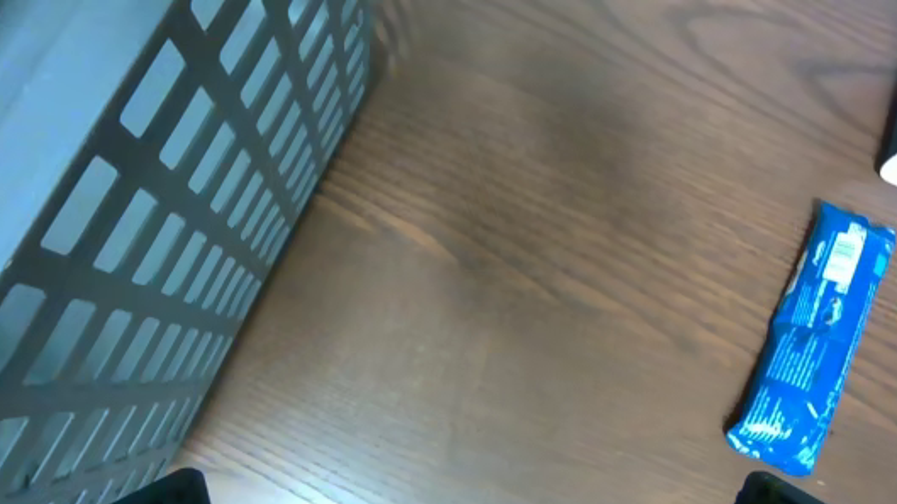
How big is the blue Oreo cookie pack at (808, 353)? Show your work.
True span ≈ 18.5 cm
Endpoints: (765, 462), (863, 218)
Apparent span = √((863 - 765)² + (462 - 218)²) = 263 px
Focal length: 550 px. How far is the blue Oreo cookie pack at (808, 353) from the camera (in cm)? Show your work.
Depth = focal length × true span / apparent span = 550 × 18.5 / 263 = 38.7 cm
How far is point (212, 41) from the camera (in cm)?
15.9
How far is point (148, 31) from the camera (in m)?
0.130
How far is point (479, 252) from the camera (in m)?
0.388
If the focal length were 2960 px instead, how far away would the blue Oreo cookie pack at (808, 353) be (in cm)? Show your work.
Depth = focal length × true span / apparent span = 2960 × 18.5 / 263 = 208.2 cm
